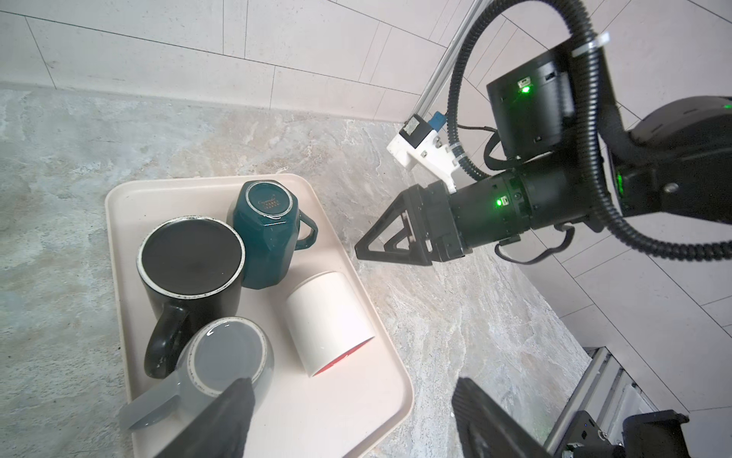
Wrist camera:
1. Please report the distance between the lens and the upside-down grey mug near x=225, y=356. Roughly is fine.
about 18 cm
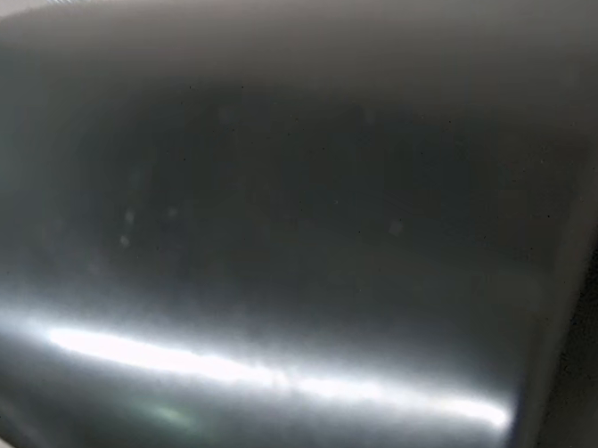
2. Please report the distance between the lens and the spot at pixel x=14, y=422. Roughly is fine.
about 8 cm
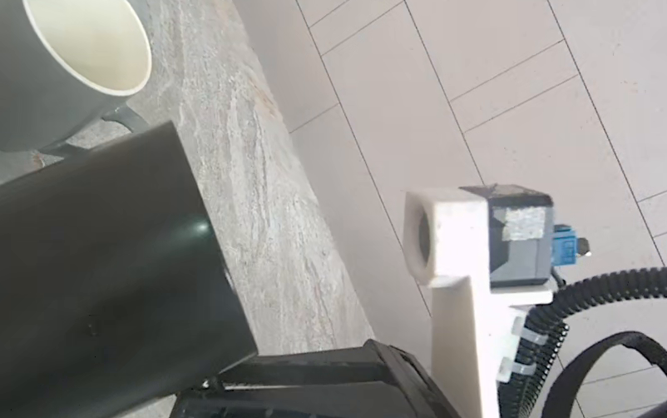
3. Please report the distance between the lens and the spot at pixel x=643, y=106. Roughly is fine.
about 57 cm
